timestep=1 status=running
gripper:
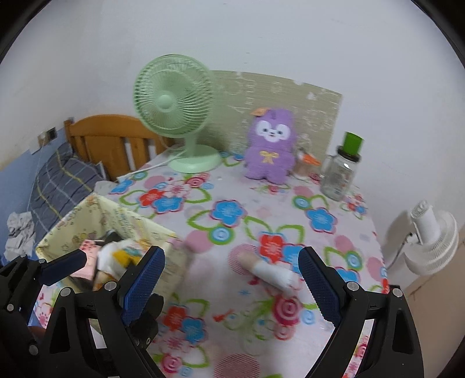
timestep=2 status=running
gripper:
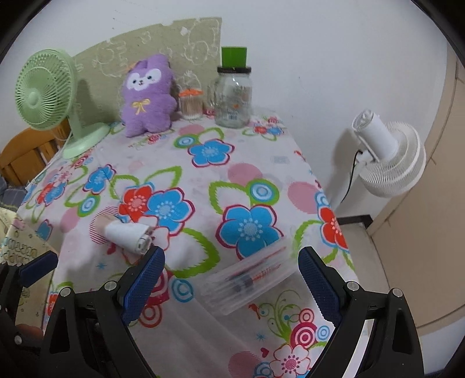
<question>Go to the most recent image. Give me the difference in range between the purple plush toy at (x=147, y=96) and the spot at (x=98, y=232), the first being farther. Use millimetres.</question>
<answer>133</answer>
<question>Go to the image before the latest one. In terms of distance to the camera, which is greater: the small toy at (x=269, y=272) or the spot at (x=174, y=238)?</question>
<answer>small toy at (x=269, y=272)</answer>
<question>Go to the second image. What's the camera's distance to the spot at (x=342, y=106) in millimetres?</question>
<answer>466</answer>
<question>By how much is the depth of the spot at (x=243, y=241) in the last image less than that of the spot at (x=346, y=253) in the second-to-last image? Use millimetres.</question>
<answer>106</answer>
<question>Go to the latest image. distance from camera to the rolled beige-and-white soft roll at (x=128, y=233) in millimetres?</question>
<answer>177</answer>
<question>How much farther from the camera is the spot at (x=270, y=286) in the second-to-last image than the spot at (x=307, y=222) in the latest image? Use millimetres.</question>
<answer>39</answer>
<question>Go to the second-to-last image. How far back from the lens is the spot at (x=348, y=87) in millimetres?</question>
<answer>367</answer>
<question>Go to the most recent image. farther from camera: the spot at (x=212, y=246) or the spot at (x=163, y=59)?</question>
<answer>spot at (x=163, y=59)</answer>
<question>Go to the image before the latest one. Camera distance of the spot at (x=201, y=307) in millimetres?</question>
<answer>223</answer>
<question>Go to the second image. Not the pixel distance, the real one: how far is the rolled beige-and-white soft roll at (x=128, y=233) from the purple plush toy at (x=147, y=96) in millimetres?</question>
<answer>314</answer>
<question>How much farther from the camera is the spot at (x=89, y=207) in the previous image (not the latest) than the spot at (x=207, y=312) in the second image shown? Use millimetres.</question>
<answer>98</answer>
